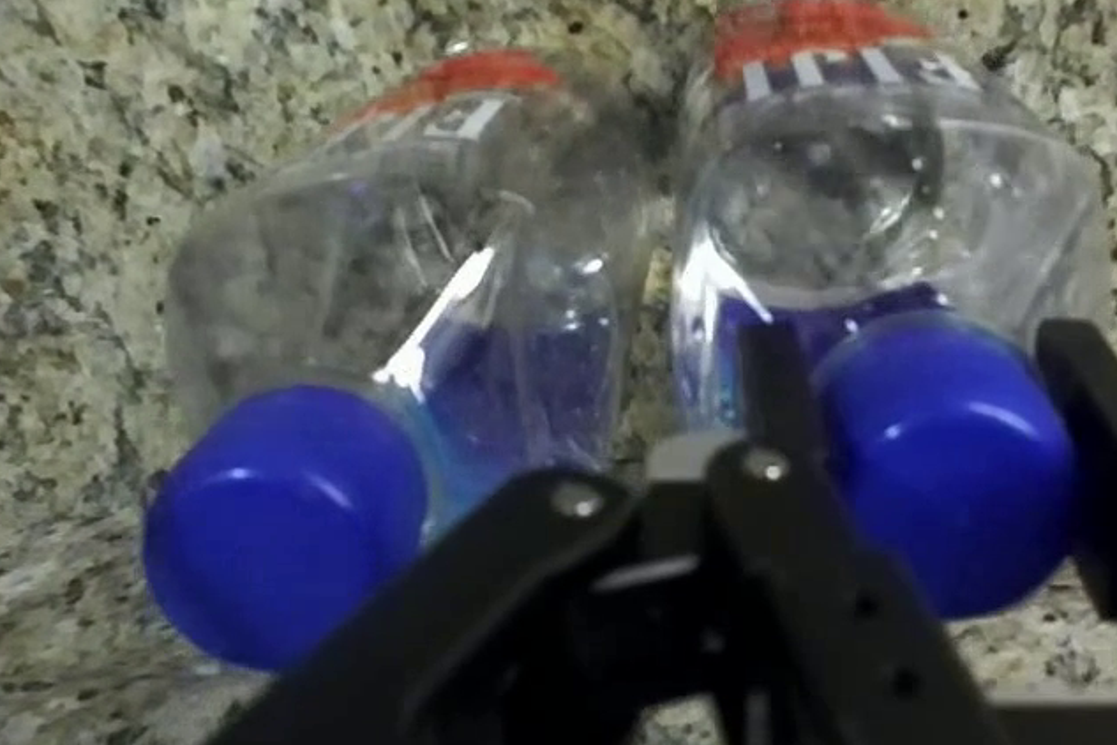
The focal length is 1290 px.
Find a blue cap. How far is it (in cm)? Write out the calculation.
Position in the image: (290, 509)
Endpoints: (169, 621), (393, 418)
Size in pixels = √((393 - 169)² + (621 - 418)²) = 302 px
Real size ≈ 3.4 cm
Distance from the camera = focal length · real size / size in pixels = 1290 · 3.4 / 302 = 14.5 cm
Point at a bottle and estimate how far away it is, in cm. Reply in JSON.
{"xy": [408, 283], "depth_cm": 18.5}
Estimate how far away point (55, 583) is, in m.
0.32
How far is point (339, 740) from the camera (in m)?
0.09
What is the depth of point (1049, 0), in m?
0.30
